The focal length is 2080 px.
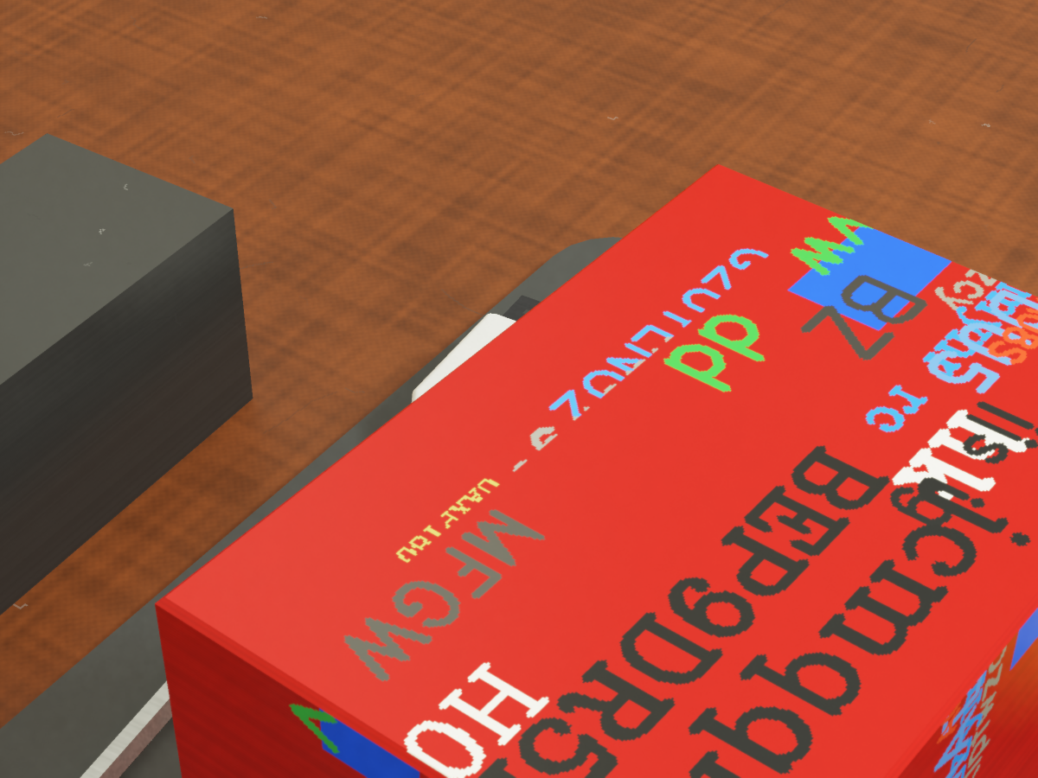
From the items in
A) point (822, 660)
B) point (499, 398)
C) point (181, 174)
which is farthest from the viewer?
point (181, 174)

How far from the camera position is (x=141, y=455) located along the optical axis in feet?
1.146

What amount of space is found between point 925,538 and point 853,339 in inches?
1.32

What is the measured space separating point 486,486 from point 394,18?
0.892 ft

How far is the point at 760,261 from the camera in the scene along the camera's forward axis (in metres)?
0.255

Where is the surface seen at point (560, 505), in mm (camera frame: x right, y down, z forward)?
(4, 12, 221)

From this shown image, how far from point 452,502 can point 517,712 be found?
0.099 feet

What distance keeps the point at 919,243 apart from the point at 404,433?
8.06 inches

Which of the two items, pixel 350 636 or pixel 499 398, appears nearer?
pixel 350 636

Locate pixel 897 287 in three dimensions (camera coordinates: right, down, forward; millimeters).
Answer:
(46, -12, 251)

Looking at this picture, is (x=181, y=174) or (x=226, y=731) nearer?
(x=226, y=731)

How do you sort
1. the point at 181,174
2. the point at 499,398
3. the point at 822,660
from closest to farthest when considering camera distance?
1. the point at 822,660
2. the point at 499,398
3. the point at 181,174

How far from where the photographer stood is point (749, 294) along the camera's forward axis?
25.0 cm

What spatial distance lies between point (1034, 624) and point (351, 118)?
0.856 ft

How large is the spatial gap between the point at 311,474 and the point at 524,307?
53 millimetres

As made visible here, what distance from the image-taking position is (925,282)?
0.825 feet

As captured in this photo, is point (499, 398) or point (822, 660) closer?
point (822, 660)

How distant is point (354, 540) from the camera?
0.217 metres

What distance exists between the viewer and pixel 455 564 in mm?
214

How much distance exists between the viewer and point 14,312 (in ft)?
1.064

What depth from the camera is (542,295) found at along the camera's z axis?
1.289 ft

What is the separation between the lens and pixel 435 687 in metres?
0.201

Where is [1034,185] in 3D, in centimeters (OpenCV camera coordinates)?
(10.5, -4.2, 42.5)
